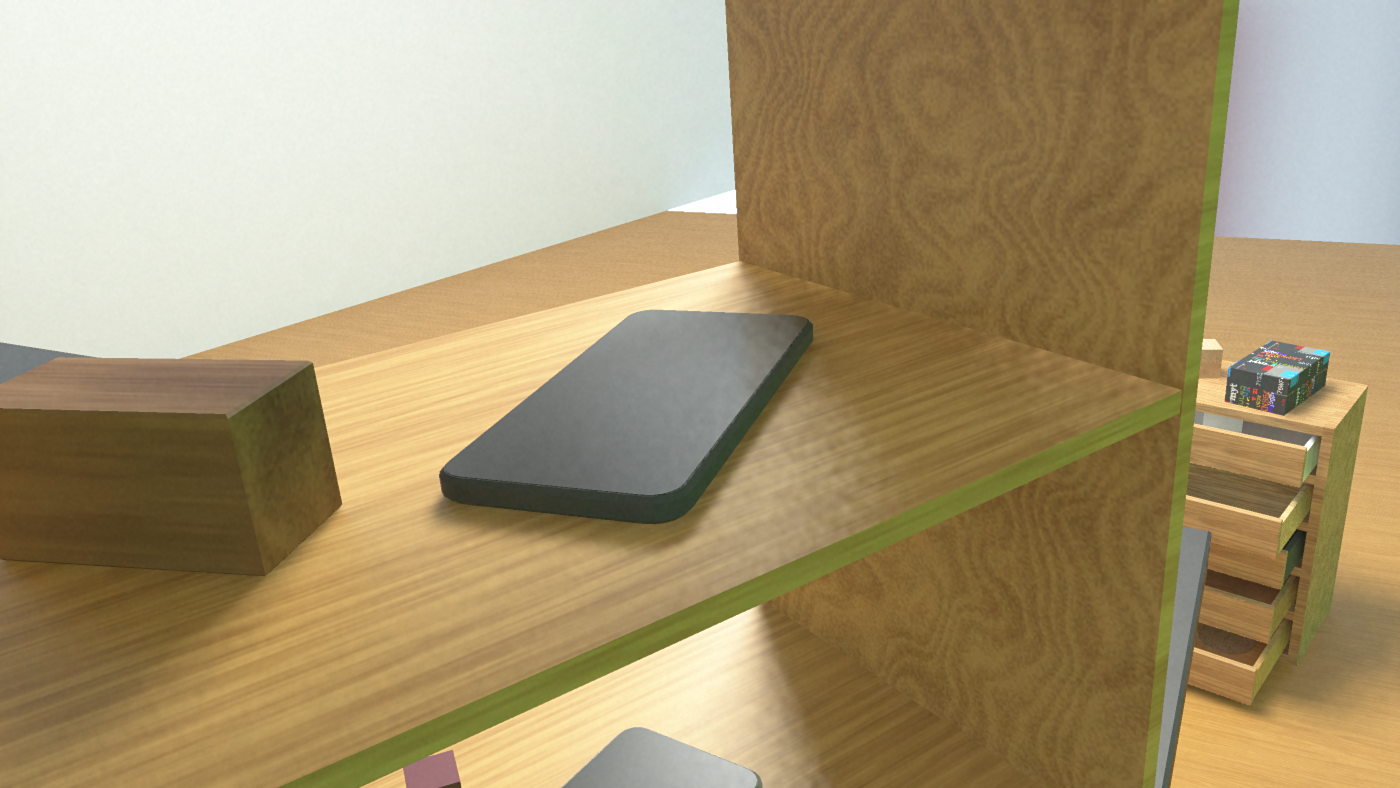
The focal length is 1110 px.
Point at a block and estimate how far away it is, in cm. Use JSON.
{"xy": [163, 463], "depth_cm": 26.5}
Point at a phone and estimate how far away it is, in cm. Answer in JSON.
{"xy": [633, 418], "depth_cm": 32.9}
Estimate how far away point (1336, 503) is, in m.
1.805
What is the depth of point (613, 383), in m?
0.357
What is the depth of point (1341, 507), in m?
1.848
